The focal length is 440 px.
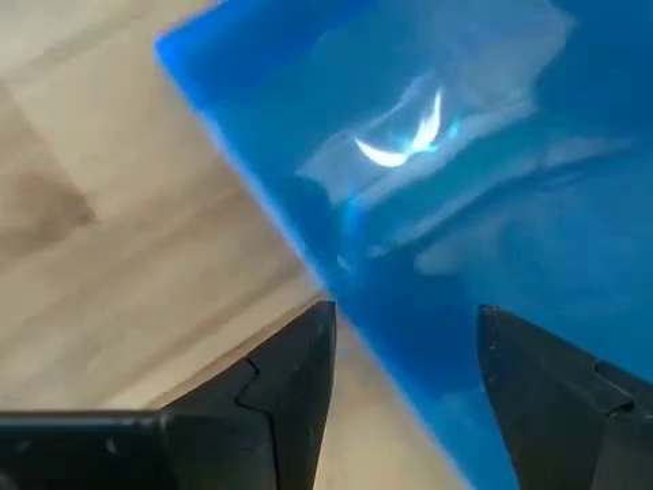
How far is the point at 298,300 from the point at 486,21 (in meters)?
0.091

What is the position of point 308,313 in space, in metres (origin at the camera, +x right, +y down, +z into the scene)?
(-0.004, 0.015, 0.096)

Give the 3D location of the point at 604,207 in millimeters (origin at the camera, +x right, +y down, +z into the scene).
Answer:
(84, -11, 125)

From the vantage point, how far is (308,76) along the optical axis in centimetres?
11.0

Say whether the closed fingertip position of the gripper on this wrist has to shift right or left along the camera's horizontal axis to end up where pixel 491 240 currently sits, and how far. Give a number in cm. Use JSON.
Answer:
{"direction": "right", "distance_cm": 2.5}

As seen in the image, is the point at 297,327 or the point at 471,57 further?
the point at 471,57

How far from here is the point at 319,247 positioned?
11.5cm

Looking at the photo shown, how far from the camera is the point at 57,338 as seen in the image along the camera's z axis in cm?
11.2

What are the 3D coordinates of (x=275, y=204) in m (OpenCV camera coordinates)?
(-0.012, -0.010, 0.113)

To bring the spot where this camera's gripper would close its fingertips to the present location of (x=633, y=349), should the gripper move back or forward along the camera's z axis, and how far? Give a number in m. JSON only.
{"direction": "forward", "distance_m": 0.024}

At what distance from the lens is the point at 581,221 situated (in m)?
0.124

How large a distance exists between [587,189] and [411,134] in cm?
5.7

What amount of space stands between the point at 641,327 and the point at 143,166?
0.153 m

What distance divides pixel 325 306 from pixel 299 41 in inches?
2.55

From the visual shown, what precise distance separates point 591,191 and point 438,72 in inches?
2.29

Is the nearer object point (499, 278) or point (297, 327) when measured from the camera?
point (297, 327)

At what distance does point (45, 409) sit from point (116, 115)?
0.072 m

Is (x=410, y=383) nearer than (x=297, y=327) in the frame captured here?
No

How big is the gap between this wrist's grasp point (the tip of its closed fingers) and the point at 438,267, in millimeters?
20

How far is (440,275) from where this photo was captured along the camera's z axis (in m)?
0.119

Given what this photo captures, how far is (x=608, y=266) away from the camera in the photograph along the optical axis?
0.417 ft

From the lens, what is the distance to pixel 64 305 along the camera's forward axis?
0.111 m

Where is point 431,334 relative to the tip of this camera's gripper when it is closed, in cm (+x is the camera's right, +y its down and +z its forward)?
(0.8, 0.5, 1.3)

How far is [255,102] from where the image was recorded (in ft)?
0.359

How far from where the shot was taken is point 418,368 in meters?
0.121
